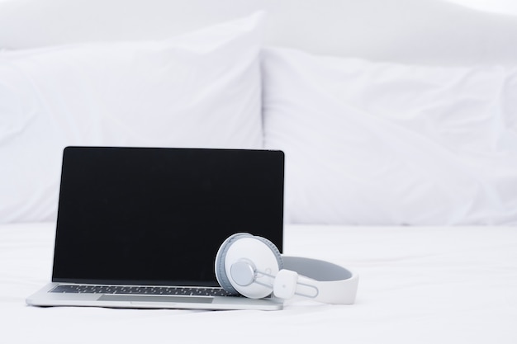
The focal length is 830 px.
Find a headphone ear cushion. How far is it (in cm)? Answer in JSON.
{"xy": [253, 257], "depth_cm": 97.3}
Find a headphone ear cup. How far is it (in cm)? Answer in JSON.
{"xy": [254, 260], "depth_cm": 97.3}
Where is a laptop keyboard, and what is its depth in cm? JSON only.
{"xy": [141, 289], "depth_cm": 102.5}
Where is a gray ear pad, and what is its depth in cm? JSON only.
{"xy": [223, 256], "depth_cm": 98.7}
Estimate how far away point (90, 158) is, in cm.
110.6
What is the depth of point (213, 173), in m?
1.094
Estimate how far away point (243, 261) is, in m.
0.966
